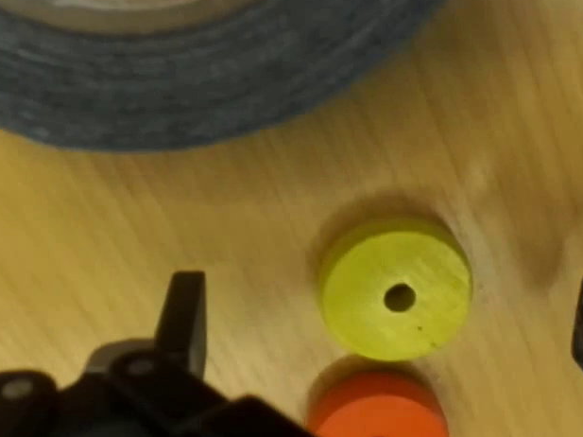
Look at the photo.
(1) Okay, so there's the orange disc seen at (x=375, y=413). Is the black tape roll farther from the camera than that, or closer? Answer in JSON.
Solution: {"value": "closer"}
(2) Compared with the black tape roll, is the orange disc seen at (x=375, y=413) down or up in the picture? Answer in JSON.
Solution: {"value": "down"}
(3) Thinking about the black tape roll, would the yellow disc seen at (x=396, y=286) need to go farther away from the camera or closer to the camera to end up in the same spot? Answer in JSON.
Solution: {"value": "closer"}
(4) In the camera view, which way is the black tape roll from the orange disc seen at (x=375, y=413): left or right? Answer in JSON.
Solution: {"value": "left"}
(5) To get to the black tape roll in this view, which way must the yellow disc seen at (x=396, y=286) slide, left or right? Answer in JSON.
Solution: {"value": "left"}
(6) Is the yellow disc seen at (x=396, y=286) under 0.016 m across? Answer in JSON.
Solution: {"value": false}
(7) For reaching the yellow disc seen at (x=396, y=286), does the orange disc seen at (x=375, y=413) go up or down in the picture? Answer in JSON.
Solution: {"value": "up"}
